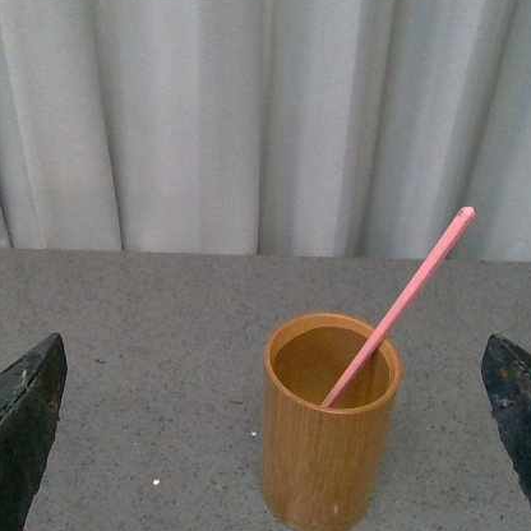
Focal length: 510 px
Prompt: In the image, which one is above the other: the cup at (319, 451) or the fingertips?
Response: The fingertips.

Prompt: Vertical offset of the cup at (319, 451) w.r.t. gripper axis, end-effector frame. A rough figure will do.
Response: 19 centimeters down.

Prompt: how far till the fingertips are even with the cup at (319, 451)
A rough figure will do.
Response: 12 centimeters.

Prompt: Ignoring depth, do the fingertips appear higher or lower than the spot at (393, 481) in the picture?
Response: Higher.

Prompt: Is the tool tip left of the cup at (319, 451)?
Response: Yes.

